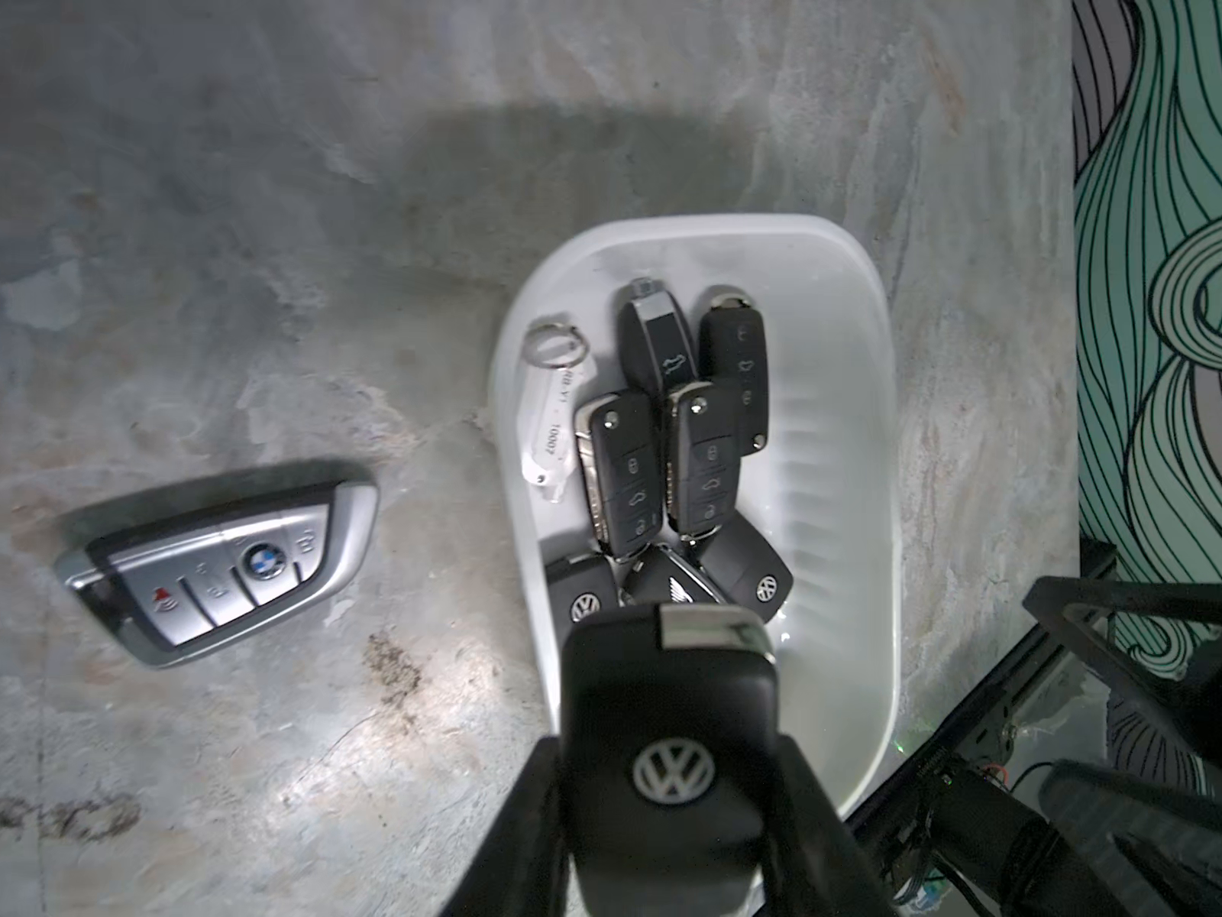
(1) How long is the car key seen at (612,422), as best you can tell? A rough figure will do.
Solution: Roughly 6 cm.
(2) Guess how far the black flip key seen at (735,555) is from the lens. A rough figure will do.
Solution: Estimated at 25 cm.
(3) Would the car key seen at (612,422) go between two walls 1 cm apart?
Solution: no
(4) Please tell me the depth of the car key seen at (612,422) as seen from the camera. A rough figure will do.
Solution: 20 cm or so.
